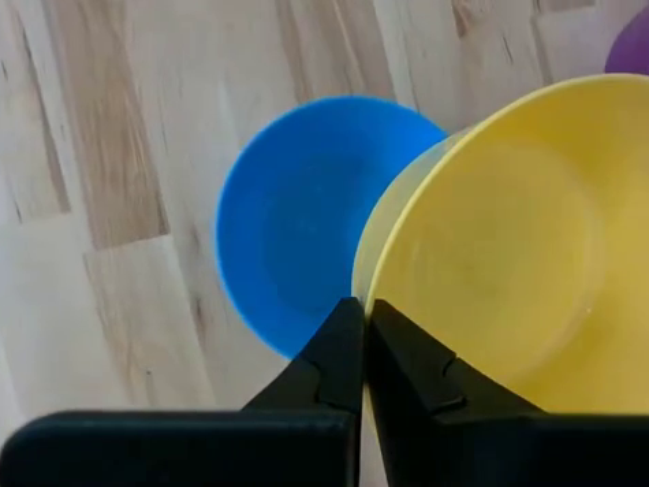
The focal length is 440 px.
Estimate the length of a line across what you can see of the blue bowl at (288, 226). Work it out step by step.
True size ≈ 10.7 cm
Edge pixels: (240, 315), (372, 97)
Apparent size = √((372 − 240)² + (315 − 97)²) = 255 px
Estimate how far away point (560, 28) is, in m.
0.253
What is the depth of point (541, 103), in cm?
11.2
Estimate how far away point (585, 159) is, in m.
0.137
